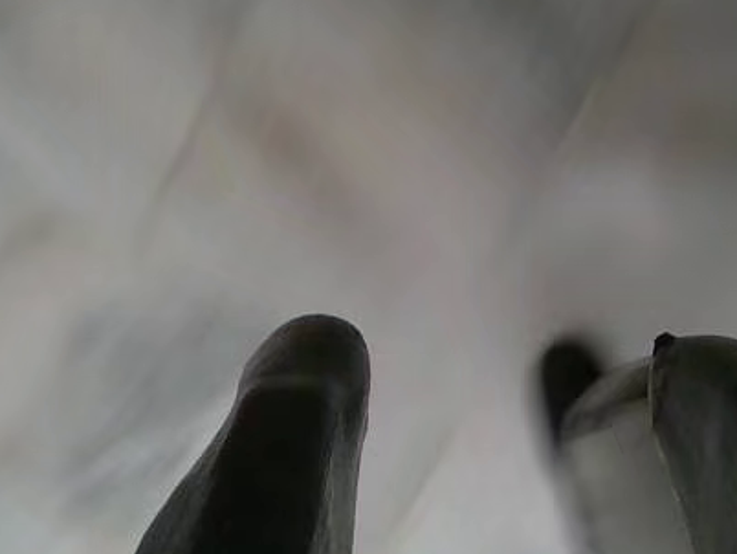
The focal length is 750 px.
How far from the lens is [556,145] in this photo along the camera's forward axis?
60.3cm

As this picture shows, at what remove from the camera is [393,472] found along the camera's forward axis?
65.4 cm

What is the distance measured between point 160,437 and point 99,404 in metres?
0.07

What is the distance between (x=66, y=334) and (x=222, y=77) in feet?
0.92

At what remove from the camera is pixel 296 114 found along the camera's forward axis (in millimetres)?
643

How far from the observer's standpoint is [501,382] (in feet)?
2.06

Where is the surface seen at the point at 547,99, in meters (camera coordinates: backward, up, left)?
(-0.601, 0.144, -0.146)

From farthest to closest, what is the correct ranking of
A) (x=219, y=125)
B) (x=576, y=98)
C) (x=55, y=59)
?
(x=55, y=59) > (x=219, y=125) > (x=576, y=98)

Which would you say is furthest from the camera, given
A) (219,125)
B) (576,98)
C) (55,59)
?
(55,59)

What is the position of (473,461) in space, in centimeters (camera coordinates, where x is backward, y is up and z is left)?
(-64.0, -15.8, -9.1)

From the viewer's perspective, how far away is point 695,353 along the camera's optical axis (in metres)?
0.09

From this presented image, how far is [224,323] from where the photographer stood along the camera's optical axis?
667 millimetres

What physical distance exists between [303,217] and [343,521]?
0.57 metres

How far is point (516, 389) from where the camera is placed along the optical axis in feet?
2.06

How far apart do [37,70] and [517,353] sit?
55.0cm

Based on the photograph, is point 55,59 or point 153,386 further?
point 55,59

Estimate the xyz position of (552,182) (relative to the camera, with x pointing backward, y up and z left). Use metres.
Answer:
(-0.605, 0.078, -0.152)

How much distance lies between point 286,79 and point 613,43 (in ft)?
0.89

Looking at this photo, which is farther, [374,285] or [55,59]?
[55,59]

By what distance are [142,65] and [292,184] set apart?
0.638ft

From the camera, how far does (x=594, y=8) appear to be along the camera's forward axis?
0.59 meters

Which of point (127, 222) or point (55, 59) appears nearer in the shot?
point (127, 222)

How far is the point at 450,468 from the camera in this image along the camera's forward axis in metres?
0.65
